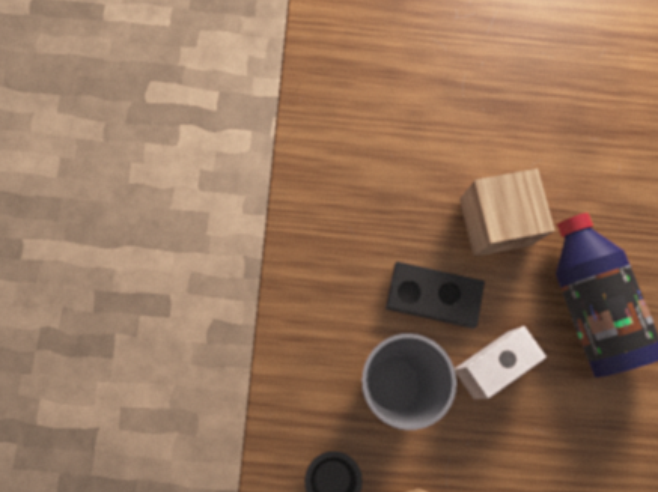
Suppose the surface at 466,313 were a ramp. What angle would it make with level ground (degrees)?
About 0 deg.
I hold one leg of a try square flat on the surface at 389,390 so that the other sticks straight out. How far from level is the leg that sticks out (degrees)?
About 90 deg.
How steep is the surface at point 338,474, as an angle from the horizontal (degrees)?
About 1 deg.
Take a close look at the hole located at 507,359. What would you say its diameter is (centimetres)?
About 1.6 cm.
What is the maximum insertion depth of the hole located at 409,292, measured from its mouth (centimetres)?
About 0.8 cm.
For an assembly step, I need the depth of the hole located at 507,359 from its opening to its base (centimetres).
About 1.7 cm.
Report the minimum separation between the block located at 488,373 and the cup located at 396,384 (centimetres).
About 2.7 cm.
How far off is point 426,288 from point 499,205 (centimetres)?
About 9.9 cm.
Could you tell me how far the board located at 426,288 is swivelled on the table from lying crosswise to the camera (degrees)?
About 12 deg.
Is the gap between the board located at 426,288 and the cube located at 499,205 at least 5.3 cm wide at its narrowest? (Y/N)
N.
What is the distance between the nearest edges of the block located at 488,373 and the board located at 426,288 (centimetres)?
About 2.1 cm.
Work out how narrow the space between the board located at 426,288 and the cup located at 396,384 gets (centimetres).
About 3.8 cm.
